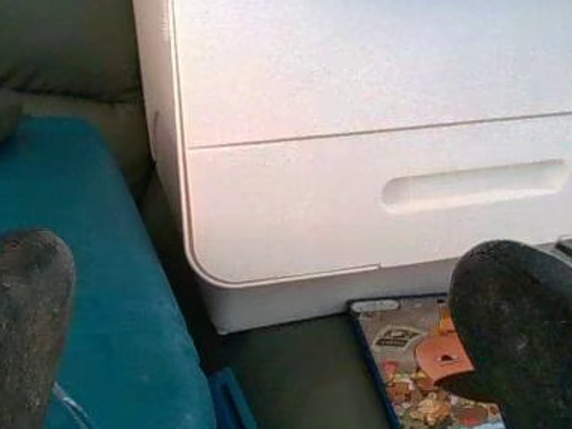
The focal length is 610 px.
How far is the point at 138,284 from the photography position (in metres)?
0.305

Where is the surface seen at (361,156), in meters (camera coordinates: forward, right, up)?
(0.362, 0.043, 0.034)

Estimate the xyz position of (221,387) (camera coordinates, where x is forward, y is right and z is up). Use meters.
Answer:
(0.340, -0.037, -0.097)

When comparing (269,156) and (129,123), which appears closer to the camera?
(269,156)

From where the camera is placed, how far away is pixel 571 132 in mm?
406

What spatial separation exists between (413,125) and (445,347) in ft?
0.585

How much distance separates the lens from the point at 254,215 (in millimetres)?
349

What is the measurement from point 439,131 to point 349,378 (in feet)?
0.605

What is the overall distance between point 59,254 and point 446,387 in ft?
1.245

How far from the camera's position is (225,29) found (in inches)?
12.42

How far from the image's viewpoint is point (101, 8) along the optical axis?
578mm

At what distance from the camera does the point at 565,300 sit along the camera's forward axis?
8.0 centimetres

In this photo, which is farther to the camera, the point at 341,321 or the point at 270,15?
the point at 341,321

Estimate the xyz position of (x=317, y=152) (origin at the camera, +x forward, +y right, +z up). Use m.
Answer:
(0.352, 0.017, 0.036)

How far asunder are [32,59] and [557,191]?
1.569 feet

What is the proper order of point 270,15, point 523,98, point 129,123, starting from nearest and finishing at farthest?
point 270,15
point 523,98
point 129,123

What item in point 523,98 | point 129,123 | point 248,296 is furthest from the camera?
point 129,123

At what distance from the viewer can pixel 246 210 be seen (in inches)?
13.66

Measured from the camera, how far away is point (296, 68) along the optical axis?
13.12 inches

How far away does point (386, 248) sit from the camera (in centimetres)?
38.7

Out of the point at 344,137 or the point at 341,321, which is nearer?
the point at 344,137

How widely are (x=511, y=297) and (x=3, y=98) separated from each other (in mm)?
382

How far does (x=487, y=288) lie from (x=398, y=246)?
29.7cm
